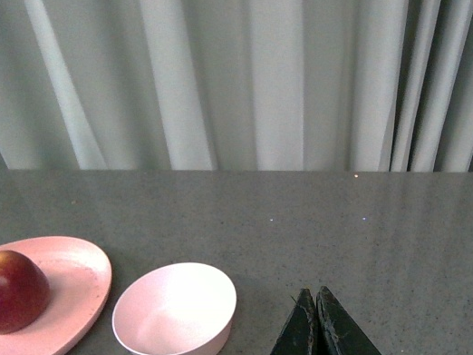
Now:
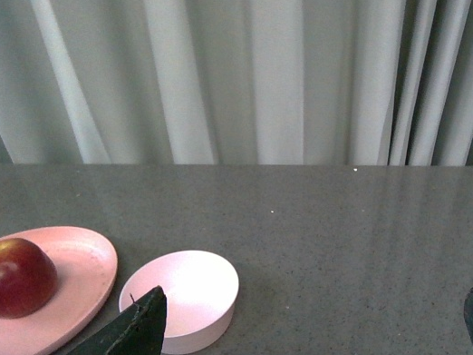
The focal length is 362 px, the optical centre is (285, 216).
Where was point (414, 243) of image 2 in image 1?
[417, 254]
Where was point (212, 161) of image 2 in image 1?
[210, 166]
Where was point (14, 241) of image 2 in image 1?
[4, 253]
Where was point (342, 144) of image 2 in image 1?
[343, 150]
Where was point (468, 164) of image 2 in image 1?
[471, 171]
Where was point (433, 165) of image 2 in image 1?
[435, 171]
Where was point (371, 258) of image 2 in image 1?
[373, 269]
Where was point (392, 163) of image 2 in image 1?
[394, 170]
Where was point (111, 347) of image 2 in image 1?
on the gripper
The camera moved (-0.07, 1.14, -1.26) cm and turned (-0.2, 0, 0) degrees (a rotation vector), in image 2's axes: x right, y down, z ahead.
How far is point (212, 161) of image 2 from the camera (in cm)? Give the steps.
Same point in image 1: (210, 166)
Lens distortion: small
With the camera's turn undone = (210, 166) rotated by (0.2, 0, 0) degrees = (210, 165)
Disparity in y = 165 − 161 = 4 px, too small to triangulate
Estimated depth ≈ 73.1 cm
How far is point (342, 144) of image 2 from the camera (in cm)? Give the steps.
Same point in image 1: (343, 150)
Lens distortion: small
With the camera's turn undone = (343, 150) rotated by (0.2, 0, 0) degrees = (343, 149)
Disparity in y = 149 − 144 = 5 px, too small to triangulate
Estimated depth ≈ 71.3 cm
